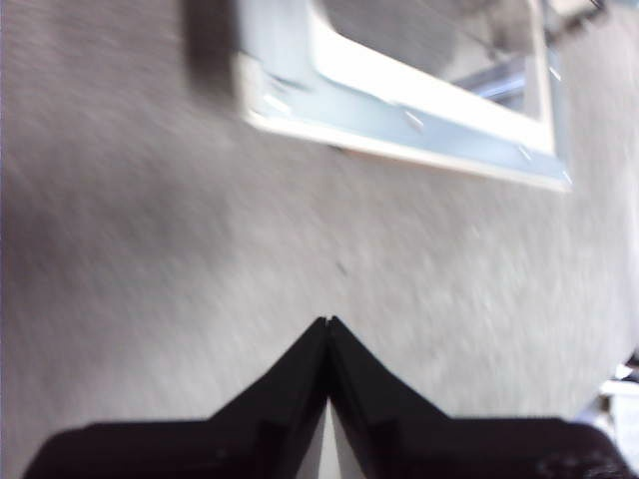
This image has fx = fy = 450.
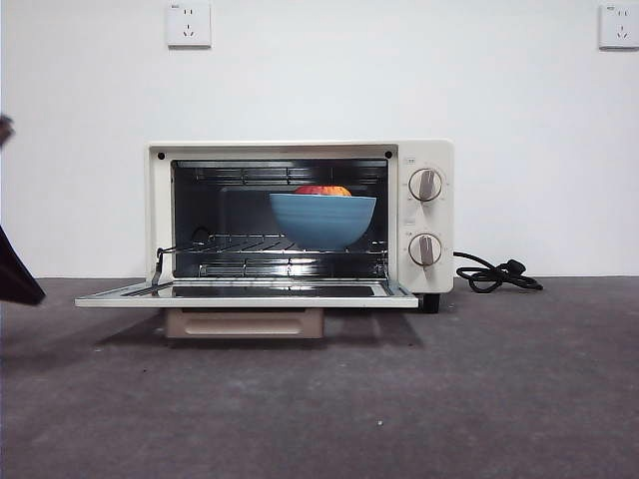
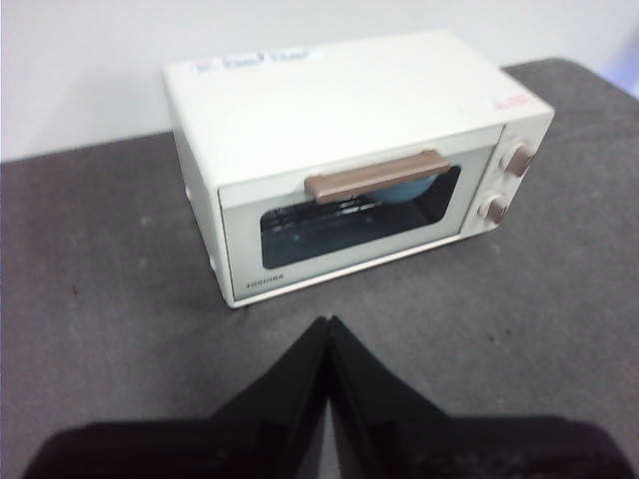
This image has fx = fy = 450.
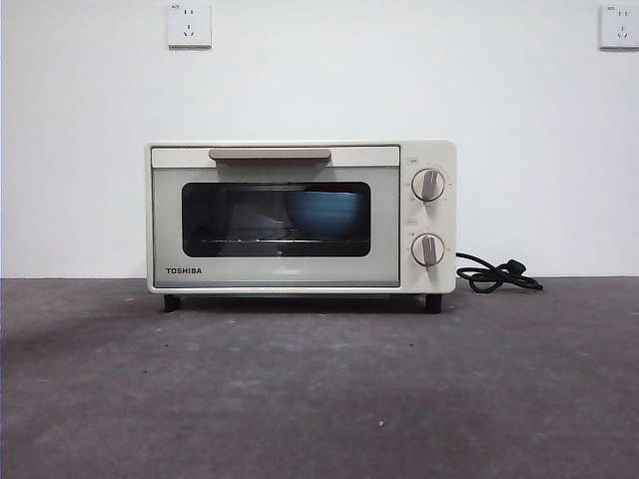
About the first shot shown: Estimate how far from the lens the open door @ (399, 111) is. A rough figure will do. ~190mm.
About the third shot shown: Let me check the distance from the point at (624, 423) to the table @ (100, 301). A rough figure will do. ~571mm.
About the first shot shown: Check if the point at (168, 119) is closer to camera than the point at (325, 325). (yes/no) No.
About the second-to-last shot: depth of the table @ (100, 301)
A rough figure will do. ~512mm.
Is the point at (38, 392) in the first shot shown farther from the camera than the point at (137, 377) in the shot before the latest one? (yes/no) No.
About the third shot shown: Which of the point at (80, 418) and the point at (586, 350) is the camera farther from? The point at (586, 350).
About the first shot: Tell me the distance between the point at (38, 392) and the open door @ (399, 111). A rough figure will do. ~161mm.
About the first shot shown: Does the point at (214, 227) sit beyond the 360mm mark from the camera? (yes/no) No.
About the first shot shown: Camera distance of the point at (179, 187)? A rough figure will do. ~164mm.
